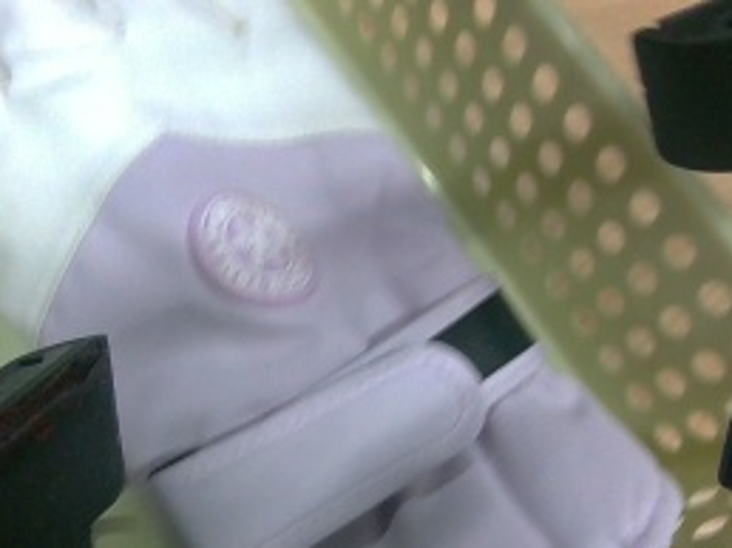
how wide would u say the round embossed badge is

2.9 cm

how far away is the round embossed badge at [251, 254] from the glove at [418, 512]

6.7 cm

